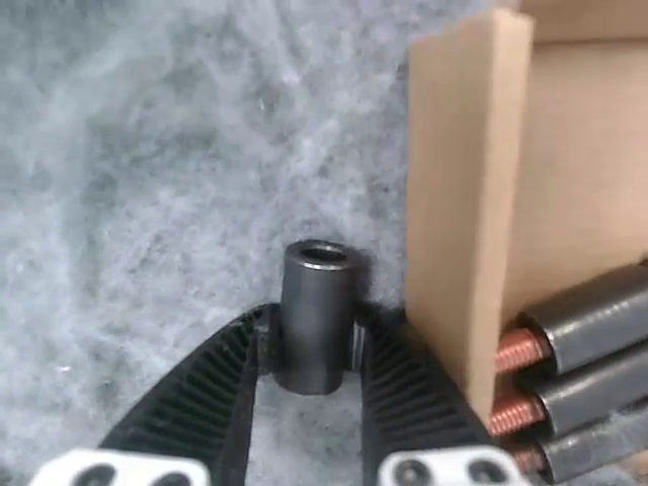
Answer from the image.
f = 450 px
Please, the length of the dark upright sleeve? about 4 centimeters
will need to grip the dark upright sleeve, how wide is it about 2 centimeters
